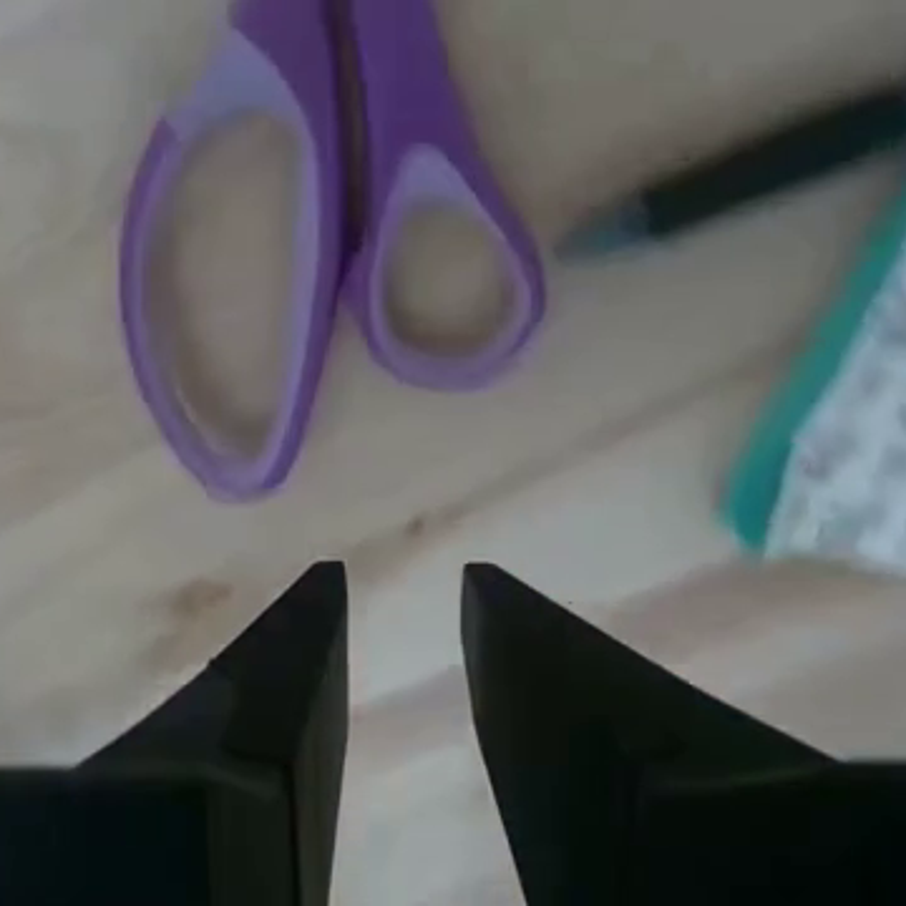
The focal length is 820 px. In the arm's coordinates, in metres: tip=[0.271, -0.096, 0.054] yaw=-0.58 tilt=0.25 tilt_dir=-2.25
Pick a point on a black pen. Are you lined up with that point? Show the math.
Black pen: at (894, 114)
Spot straight below the gripper: (394, 377)
Error right in the picture ≈ 0.075 m
Error up in the picture ≈ 0.052 m
Picture right, in the arm's axes = (cos(yaw), sin(yaw)) = (cos(-0.58), sin(-0.58)) = (0.836, -0.548)
Picture up, in the arm's axes = (-sin(yaw), cos(yaw)) = (0.548, 0.836)
Move = error right × picture right + error up × picture up = 0.075 × (0.836, -0.548) + 0.052 × (0.548, 0.836) = (0.091, 0.002) m
Target = tip + move = (0.271, -0.096) + (0.091, 0.002) = (0.362, -0.094) m
Distance to move = √(0.091² + 0.002²) = 0.091 m
Lined up (within 0.02 m)? 0.091 ≥ 0.02, so no
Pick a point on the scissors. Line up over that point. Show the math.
Scissors: at (273, 76)
Spot straight below the gripper: (394, 377)
Error right in the picture ≈ -0.020 m
Error up in the picture ≈ 0.056 m
Picture right, in the arm's axes = (cos(yaw), sin(yaw)) = (cos(-0.58), sin(-0.58)) = (0.836, -0.548)
Picture up, in the arm's axes = (-sin(yaw), cos(yaw)) = (0.548, 0.836)
Move = error right × picture right + error up × picture up = -0.020 × (0.836, -0.548) + 0.056 × (0.548, 0.836) = (0.014, 0.058) m
Target = tip + move = (0.271, -0.096) + (0.014, 0.058) = (0.285, -0.038) m
Distance to move = √(0.014² + 0.058²) = 0.060 m
Already lined up (within 0.02 m)? 0.060 ≥ 0.02, so no
